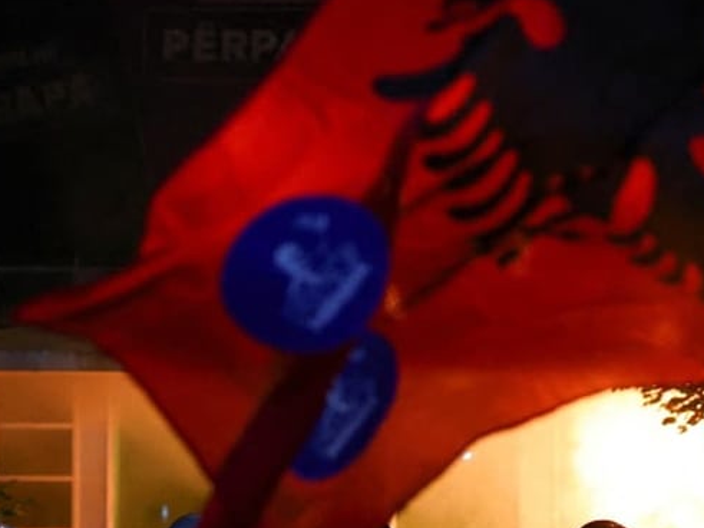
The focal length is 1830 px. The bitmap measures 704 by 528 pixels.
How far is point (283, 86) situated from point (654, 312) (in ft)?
3.86

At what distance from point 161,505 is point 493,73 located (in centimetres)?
1395

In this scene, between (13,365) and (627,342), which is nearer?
(627,342)

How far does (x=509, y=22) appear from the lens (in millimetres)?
4863

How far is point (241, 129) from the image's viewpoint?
4682mm

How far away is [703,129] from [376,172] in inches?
36.2

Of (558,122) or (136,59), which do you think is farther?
(136,59)

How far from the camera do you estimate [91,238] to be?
18.0 m

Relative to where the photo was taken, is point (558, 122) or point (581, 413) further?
point (581, 413)

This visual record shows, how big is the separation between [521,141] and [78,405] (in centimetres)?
1381

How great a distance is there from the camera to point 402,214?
4.85 metres

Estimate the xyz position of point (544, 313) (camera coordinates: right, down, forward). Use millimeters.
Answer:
(516, 133, 4936)

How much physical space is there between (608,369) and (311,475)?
879mm

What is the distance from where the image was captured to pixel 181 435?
14.9ft

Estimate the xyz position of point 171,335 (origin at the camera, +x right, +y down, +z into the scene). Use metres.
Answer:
(-0.46, 0.18, 4.69)

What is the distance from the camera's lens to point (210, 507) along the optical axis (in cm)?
443

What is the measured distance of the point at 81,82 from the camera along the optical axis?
706 inches

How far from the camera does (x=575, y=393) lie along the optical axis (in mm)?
4948

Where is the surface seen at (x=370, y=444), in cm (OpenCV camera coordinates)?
(5, 47, 474)

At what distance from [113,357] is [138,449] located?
13931 mm

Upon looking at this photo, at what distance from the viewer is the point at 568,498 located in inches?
695
